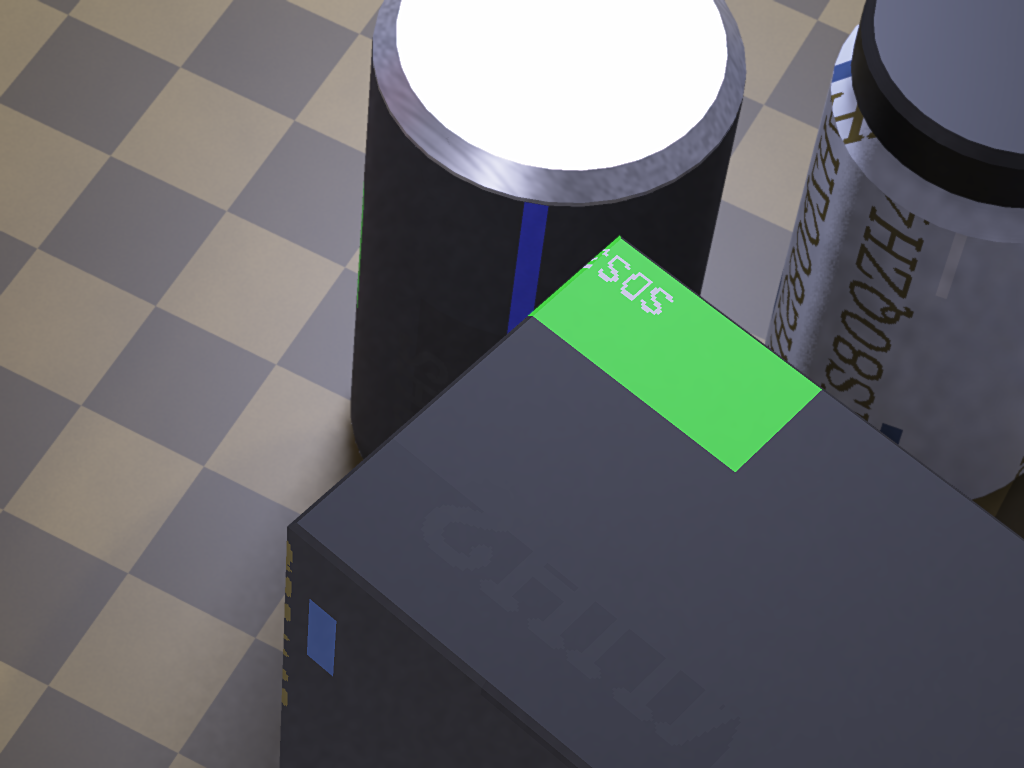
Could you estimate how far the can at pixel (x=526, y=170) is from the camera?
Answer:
526mm
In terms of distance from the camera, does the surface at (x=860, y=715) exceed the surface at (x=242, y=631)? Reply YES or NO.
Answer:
NO
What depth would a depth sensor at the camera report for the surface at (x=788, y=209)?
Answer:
679mm
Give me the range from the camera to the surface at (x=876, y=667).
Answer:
365mm
